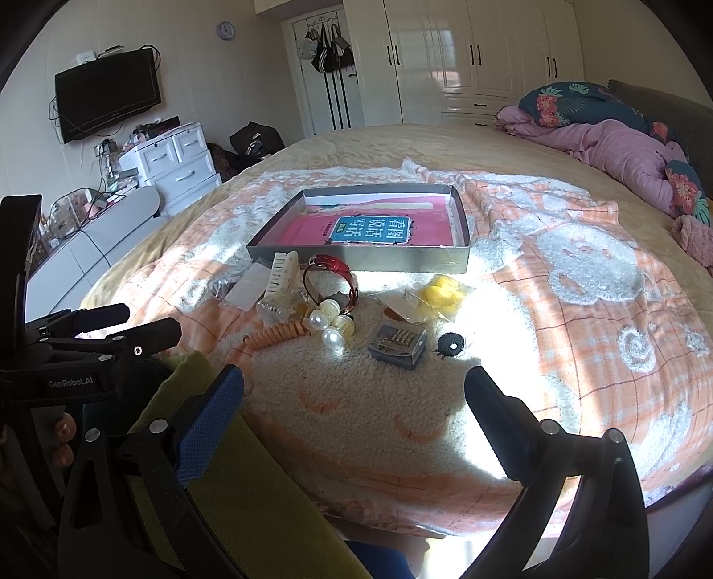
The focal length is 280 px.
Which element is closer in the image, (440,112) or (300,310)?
(300,310)

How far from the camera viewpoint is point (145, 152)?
1028 millimetres

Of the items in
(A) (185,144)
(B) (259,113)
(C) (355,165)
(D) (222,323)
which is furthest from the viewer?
(B) (259,113)

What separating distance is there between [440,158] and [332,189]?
455mm

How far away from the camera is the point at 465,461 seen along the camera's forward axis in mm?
163

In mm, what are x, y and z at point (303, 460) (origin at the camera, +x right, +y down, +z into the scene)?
(-42, 137, 190)

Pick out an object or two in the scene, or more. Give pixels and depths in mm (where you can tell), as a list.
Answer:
- red watch (332, 281)
- shallow box (357, 261): 341 mm
- bed (579, 339): 197 mm
- small case (397, 346): 224 mm

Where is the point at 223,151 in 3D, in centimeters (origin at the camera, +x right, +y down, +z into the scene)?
(-96.4, -104.0, 165.5)

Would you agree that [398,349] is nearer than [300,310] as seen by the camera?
Yes

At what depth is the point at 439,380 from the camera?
0.21 m

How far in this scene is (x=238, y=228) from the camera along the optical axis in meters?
0.51

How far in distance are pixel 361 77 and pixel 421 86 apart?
60.1cm

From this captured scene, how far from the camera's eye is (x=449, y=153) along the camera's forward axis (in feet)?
2.64

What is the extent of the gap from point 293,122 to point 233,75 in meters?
1.22

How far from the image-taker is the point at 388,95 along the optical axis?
2181mm

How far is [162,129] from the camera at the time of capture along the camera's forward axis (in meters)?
1.16

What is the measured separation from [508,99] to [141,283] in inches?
117.18

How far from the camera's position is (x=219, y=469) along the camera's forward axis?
0.15 meters
